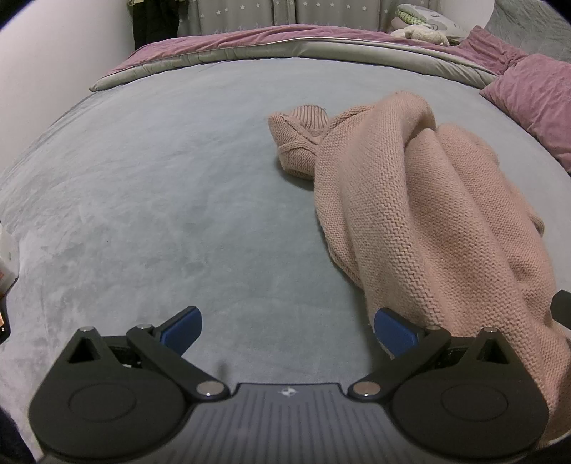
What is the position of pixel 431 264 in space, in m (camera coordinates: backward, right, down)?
(-0.131, 0.078, 0.009)

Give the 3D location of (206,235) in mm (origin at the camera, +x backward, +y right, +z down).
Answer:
(-255, -81, -12)

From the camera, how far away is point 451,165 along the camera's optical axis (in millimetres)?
152

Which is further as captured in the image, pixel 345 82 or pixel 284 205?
pixel 345 82

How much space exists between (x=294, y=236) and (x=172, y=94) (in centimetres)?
60.9

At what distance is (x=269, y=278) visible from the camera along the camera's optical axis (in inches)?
8.75

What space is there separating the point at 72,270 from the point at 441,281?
0.34 m

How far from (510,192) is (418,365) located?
0.16m

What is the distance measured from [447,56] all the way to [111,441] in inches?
45.85

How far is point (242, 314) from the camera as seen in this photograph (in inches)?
7.92

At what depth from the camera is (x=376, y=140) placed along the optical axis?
0.16 metres

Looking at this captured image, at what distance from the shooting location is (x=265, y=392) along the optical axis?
0.06 metres

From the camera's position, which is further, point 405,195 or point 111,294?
point 111,294

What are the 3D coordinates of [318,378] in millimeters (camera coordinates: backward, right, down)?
(-169, 20, 91)

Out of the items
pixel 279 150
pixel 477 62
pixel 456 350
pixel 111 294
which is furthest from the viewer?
pixel 477 62

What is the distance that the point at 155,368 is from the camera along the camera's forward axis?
70mm

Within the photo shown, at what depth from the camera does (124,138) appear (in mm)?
429

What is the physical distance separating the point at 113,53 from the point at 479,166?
1.79 meters

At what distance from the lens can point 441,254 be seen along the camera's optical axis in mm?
132

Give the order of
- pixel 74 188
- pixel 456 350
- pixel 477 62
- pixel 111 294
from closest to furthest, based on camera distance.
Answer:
pixel 456 350 < pixel 111 294 < pixel 74 188 < pixel 477 62

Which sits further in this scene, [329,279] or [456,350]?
[329,279]

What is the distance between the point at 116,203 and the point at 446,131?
38.1cm

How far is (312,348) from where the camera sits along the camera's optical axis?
0.601 ft
